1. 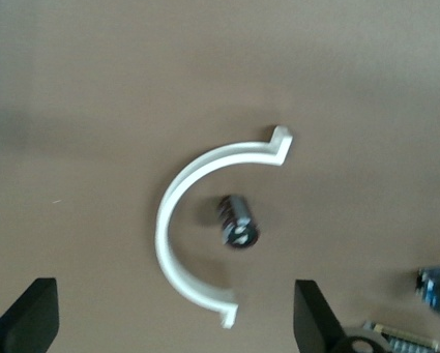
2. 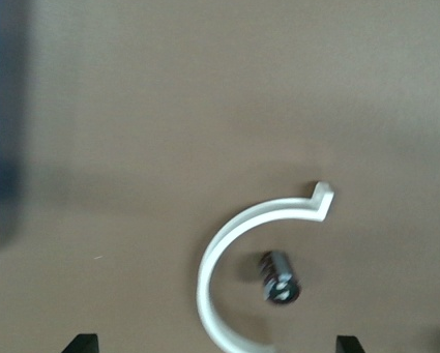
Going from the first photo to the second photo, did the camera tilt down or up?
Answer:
up
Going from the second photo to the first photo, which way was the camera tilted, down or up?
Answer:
down
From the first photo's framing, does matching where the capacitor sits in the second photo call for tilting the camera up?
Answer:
yes
